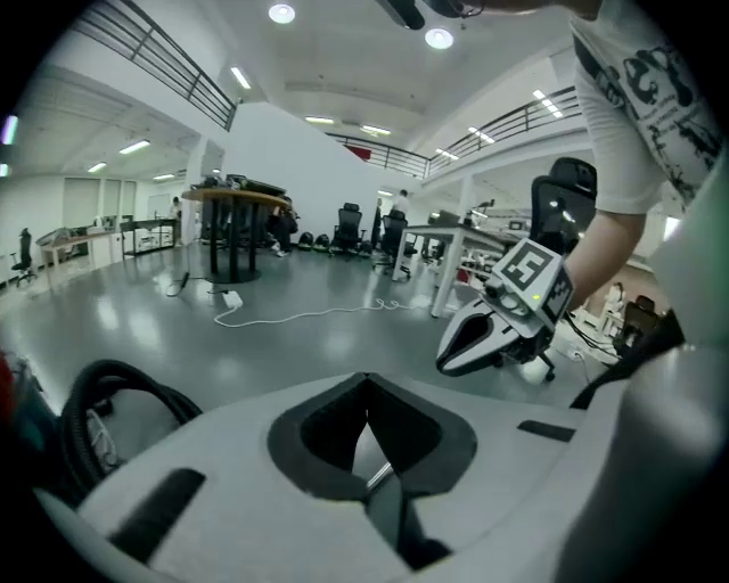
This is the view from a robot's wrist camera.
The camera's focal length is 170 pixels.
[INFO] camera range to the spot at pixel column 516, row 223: 2.21 m.
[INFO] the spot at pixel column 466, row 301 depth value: 2.00 m.
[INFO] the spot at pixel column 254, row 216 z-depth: 1.50 m.
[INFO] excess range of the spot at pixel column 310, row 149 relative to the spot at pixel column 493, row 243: 2.03 m.
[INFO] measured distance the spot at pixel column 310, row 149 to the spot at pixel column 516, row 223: 4.47 m.
